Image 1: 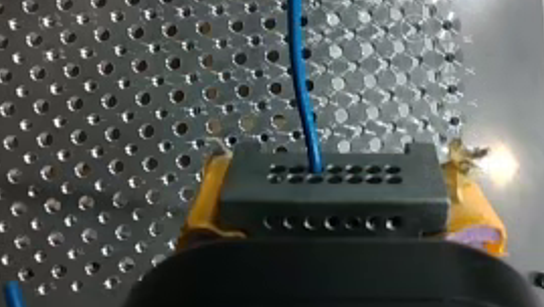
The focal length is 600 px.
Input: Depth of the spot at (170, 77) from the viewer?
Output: 0.377 m
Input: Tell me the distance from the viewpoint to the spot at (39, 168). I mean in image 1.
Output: 0.384 m
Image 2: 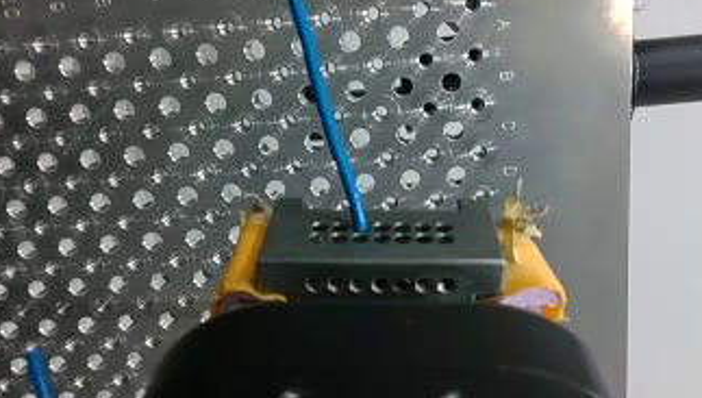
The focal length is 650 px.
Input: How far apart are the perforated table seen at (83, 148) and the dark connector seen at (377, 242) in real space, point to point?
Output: 0.216 m
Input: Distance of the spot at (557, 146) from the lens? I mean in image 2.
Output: 0.272 m
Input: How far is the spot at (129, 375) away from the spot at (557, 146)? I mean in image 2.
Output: 0.230 m
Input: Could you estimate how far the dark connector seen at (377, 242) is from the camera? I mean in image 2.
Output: 0.120 m
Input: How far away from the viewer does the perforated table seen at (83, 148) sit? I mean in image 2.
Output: 0.295 m
